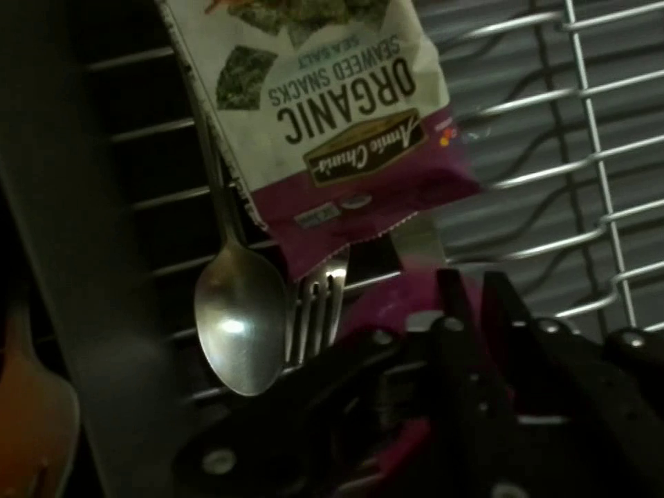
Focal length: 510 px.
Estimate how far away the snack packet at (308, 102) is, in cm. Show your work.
Real span: about 8.4 cm
Edge pixels: (219, 143), (433, 45)
Span in pixels = sqrt((433 - 219)^2 + (143 - 45)^2) = 235 px
Depth = focal length * real span / span in pixels = 510 * 8.4 / 235 = 18.2 cm
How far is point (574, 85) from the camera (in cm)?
26.5
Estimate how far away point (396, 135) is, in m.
0.184
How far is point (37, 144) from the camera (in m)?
0.145
